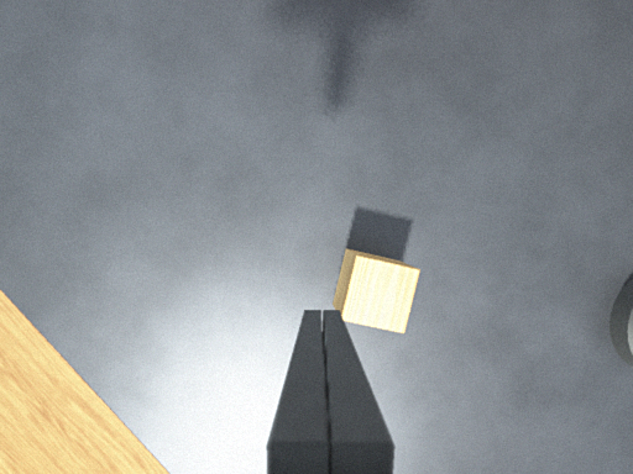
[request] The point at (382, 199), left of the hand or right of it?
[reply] That's right.
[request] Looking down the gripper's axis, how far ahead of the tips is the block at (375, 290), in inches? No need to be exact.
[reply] 4 in in the pointing direction.
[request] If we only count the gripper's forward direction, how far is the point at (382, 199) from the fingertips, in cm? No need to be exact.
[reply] The point at (382, 199) is 16 cm ahead.
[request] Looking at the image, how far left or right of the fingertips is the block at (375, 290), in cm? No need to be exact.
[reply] I'd say 4 cm right.
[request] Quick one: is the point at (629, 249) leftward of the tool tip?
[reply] no
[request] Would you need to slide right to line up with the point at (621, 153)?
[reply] yes
